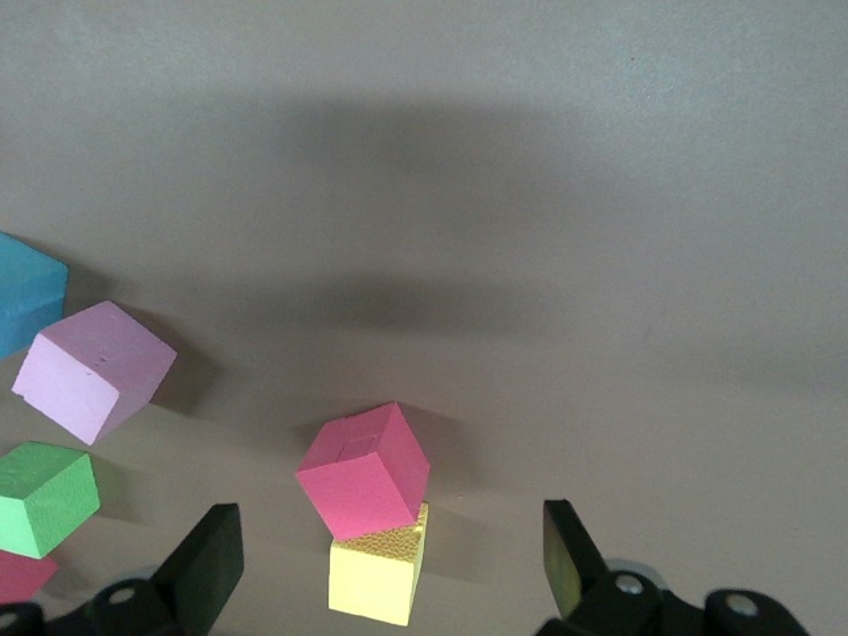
- If the photo were cut along a vertical line running between the yellow block at (375, 569) and the mauve block at (96, 365), which piece would hold the yellow block at (375, 569), the left or right one?
- Right
- Which side of the yellow block at (375, 569) is the inner side, facing the mauve block at (96, 365), in the image, left or right?
- Left
